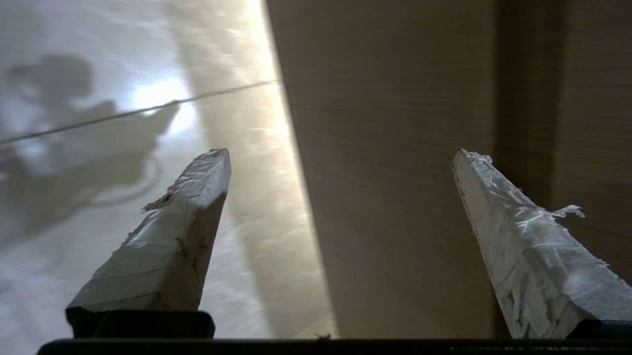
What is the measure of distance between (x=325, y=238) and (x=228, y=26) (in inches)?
15.99

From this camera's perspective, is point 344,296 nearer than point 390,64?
No

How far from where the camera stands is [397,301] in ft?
1.090

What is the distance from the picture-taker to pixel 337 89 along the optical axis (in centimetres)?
29.4

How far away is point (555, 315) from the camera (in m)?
0.070

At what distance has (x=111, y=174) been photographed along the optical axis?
0.512 m

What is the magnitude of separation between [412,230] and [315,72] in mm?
176

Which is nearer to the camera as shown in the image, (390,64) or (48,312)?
(390,64)

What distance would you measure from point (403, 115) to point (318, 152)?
0.152 m

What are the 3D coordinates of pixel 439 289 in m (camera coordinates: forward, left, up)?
(0.266, -0.102, -0.094)

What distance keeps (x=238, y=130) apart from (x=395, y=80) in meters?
0.431

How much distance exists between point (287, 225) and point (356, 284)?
31.9cm

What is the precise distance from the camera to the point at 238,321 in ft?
2.255

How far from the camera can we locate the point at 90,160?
19.41 inches

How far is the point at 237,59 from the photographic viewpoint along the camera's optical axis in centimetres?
57.8

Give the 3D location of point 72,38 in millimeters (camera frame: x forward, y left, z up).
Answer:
(454, 353, 202)

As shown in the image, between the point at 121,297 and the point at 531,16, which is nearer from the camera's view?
the point at 121,297

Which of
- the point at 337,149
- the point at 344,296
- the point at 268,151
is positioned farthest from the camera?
the point at 268,151

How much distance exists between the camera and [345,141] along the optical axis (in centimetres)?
31.2

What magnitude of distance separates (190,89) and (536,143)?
0.527m

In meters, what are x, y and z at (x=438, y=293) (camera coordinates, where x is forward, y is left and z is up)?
(0.268, -0.102, -0.098)

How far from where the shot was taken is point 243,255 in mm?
662

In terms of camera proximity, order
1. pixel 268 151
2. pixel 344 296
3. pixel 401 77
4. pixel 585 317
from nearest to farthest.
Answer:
pixel 585 317 → pixel 401 77 → pixel 344 296 → pixel 268 151
